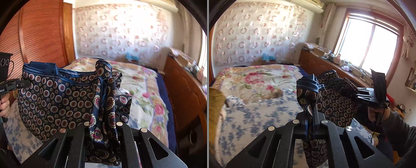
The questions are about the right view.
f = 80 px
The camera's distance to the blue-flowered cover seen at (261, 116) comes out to twenty-three centimetres.
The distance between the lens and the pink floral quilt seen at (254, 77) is eighty-three centimetres.
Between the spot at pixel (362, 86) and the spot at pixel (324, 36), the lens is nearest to the spot at pixel (362, 86).
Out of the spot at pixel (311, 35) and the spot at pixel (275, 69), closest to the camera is the spot at pixel (275, 69).
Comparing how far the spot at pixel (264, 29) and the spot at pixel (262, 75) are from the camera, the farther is the spot at pixel (264, 29).
